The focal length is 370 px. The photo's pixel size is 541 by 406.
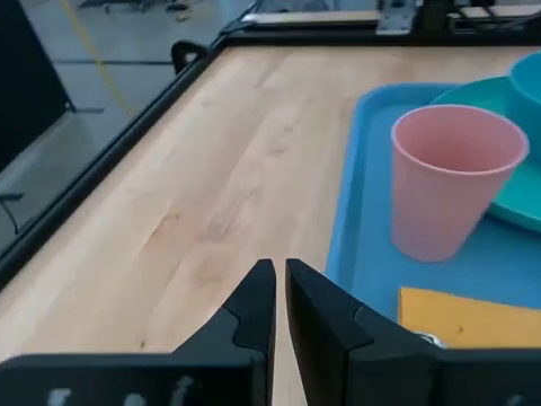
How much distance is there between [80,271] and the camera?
13.21 inches

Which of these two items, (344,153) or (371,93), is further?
(371,93)

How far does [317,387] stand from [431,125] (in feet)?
0.82

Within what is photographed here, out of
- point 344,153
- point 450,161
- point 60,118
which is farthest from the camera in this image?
point 60,118

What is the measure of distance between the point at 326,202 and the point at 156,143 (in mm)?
253

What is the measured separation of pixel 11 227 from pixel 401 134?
6.168 feet

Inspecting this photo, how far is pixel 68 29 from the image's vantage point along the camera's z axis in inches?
140.14

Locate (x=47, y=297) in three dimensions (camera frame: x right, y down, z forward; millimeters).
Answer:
(-205, 87, 317)

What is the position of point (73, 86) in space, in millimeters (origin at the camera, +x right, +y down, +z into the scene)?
(-1493, -885, 2650)

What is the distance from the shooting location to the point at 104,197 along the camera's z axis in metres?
0.41

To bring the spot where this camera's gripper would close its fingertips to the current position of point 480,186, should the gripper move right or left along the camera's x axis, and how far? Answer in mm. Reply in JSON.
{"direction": "right", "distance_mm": 128}

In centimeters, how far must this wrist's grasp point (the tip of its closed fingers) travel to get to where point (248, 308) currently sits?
3.8

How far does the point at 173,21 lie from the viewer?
10.936 ft

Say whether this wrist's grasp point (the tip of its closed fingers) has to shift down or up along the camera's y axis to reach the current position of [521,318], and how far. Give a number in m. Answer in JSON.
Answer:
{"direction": "down", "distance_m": 0.058}

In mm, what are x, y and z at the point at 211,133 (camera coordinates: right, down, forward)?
(-80, -93, 487)

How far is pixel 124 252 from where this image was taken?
1.142 ft

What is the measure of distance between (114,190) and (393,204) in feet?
1.02

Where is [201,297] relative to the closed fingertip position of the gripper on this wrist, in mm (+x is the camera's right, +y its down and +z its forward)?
(-60, 59, 194)

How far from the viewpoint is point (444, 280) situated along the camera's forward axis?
0.29 meters

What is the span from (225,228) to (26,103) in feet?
7.44

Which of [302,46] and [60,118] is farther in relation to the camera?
[60,118]

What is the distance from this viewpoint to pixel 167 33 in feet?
10.36

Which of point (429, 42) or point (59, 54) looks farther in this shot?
point (59, 54)

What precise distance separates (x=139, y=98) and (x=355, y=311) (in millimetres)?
2556

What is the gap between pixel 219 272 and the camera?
0.32 metres

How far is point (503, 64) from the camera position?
0.54 metres

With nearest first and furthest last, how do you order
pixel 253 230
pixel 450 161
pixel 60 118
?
pixel 450 161 < pixel 253 230 < pixel 60 118
